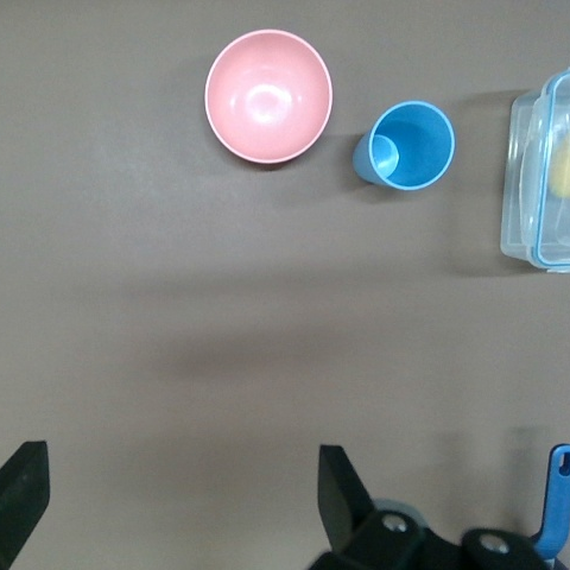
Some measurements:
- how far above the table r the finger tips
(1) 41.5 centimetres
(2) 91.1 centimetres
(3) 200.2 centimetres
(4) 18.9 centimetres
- (1) 41.5 centimetres
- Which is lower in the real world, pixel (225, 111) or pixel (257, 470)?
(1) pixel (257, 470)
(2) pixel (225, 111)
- (1) pixel (257, 470)
